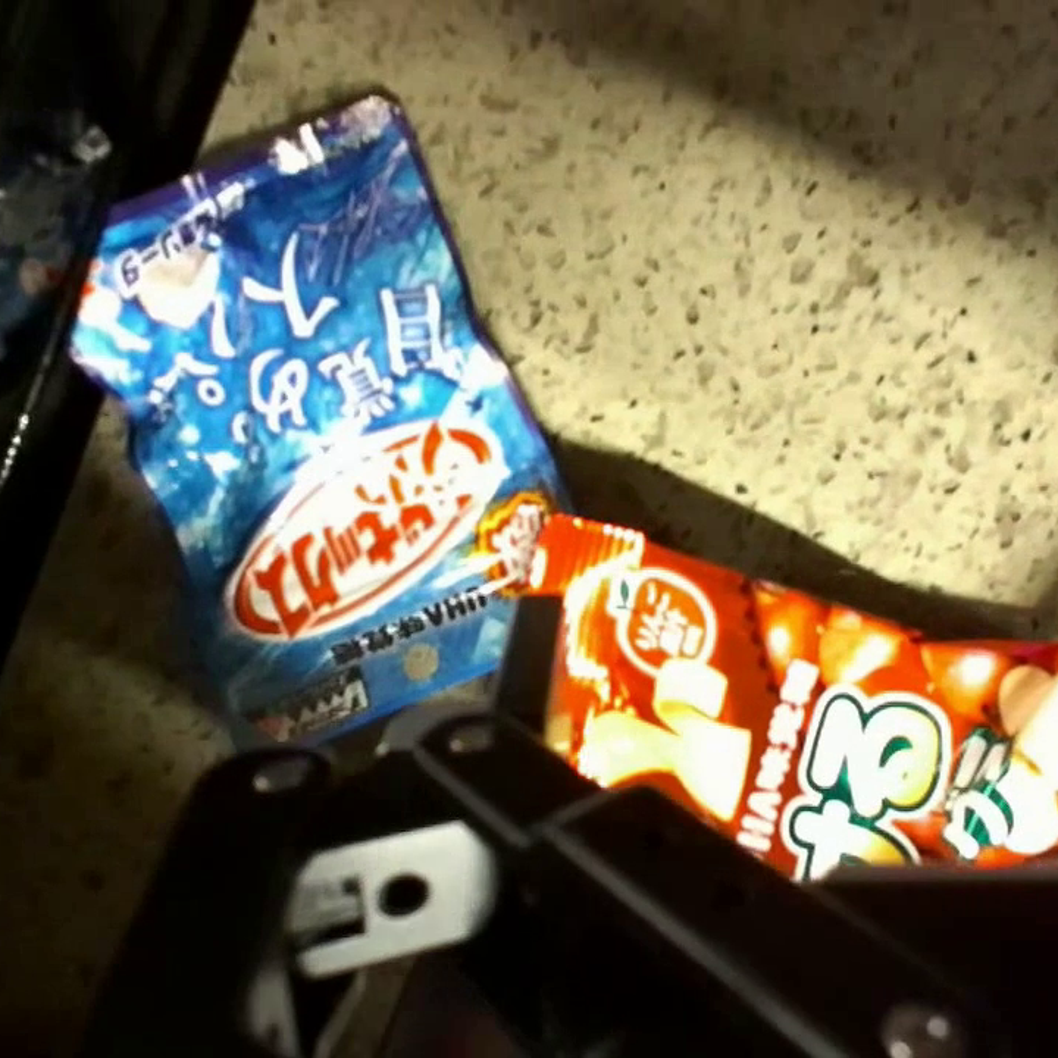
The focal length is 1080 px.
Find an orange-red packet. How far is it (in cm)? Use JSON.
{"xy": [858, 744], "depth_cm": 22.8}
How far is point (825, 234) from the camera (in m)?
0.231
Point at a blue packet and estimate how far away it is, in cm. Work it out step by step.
Pixel: (343, 460)
Endpoints: (215, 168), (430, 695)
Span in pixels = sqrt((430 - 215)^2 + (695 - 168)^2) = 569 px
Real span: about 11.6 cm
Depth = focal length * real span / span in pixels = 1080 * 11.6 / 569 = 22.0 cm
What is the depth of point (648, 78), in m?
0.226
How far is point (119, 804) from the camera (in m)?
0.247
